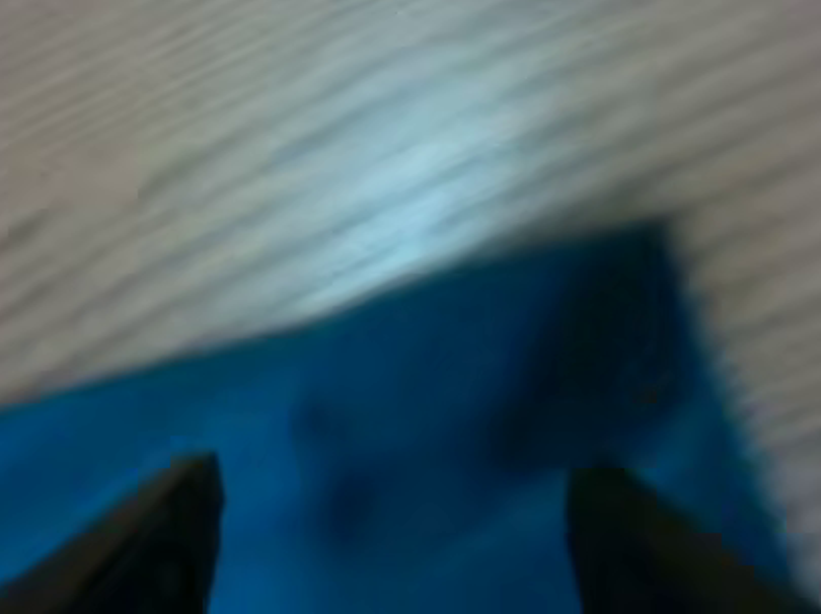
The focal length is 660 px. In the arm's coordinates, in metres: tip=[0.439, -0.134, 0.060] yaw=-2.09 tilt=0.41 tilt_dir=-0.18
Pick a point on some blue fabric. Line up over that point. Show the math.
Blue fabric: pixel (418, 410)
Where the gripper would land: (431, 378)
Error right in the picture ≈ -0.004 m
Error up in the picture ≈ -0.008 m
Picture right, in the arm's axes = (cos(yaw), sin(yaw)) = (cos(-2.09), sin(-2.09)) = (-0.496, -0.868)
Picture up, in the arm's axes = (-sin(yaw), cos(yaw)) = (0.868, -0.496)
Move = error right × picture right + error up × picture up = -0.004 × (-0.496, -0.868) + (-0.008) × (0.868, -0.496) = (-0.005, 0.007) m
New position = tip + move = (0.439, -0.134) + (-0.005, 0.007) = (0.434, -0.127) m
Distance to move = √((-0.005)² + 0.007²) = 0.009 m
Lined up before moving (within 0.02 m)? 0.009 < 0.02, so yes
